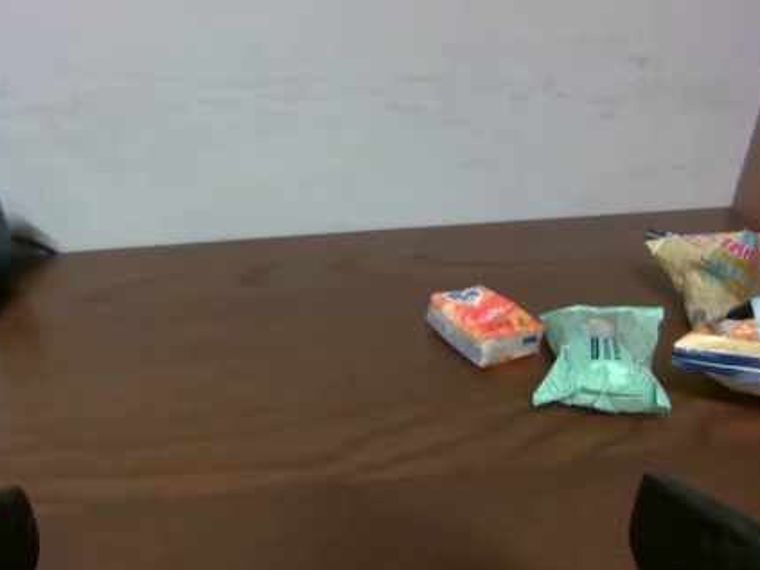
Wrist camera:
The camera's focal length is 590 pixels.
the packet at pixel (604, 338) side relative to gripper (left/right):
Right.
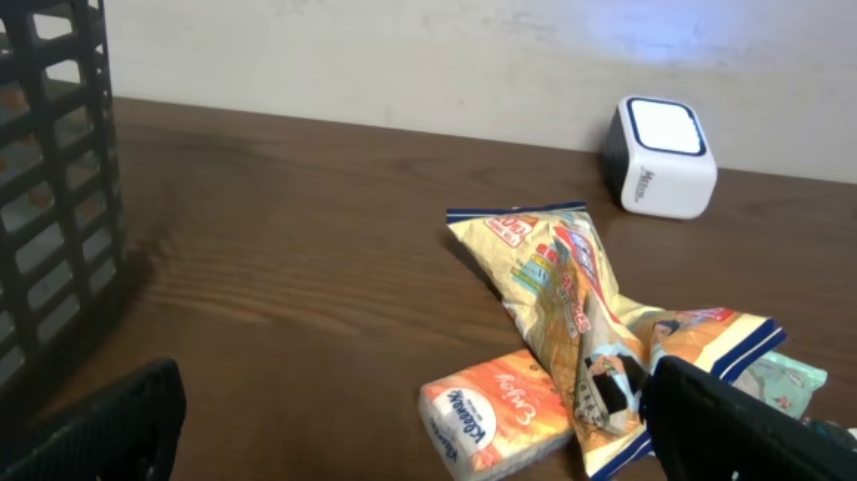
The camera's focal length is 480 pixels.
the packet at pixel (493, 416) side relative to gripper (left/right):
Right.
